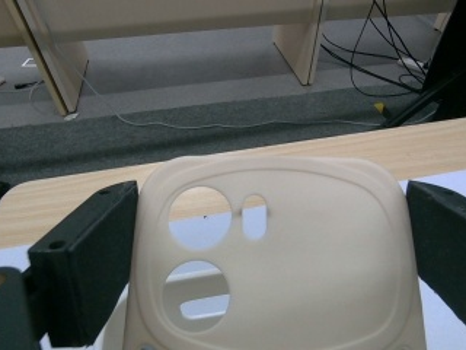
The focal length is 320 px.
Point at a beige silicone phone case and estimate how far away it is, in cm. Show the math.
Location: (318, 282)
Edge pixels: (134, 253), (412, 253)
Span in pixels = 412 - 134 = 278 px
Physical span ≈ 7.8 cm
Depth = focal length * physical span / span in pixels = 320 * 7.8 / 278 = 9.0 cm
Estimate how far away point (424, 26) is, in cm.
221.0
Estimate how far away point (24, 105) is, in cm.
157.6
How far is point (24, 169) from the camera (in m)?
1.267
